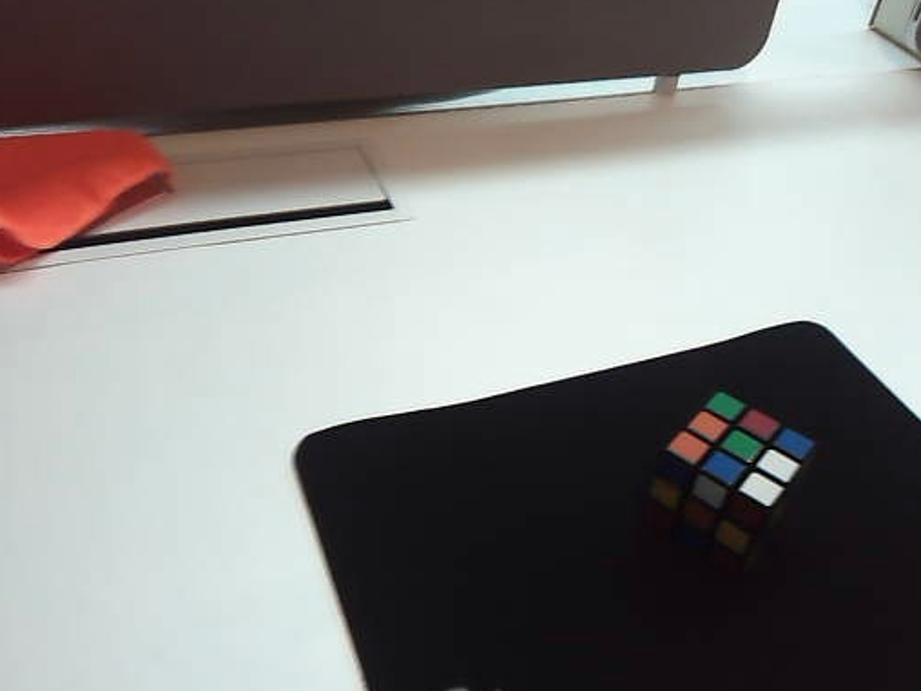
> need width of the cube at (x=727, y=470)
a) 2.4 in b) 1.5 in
a)
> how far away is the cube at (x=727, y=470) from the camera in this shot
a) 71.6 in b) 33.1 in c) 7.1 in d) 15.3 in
d)
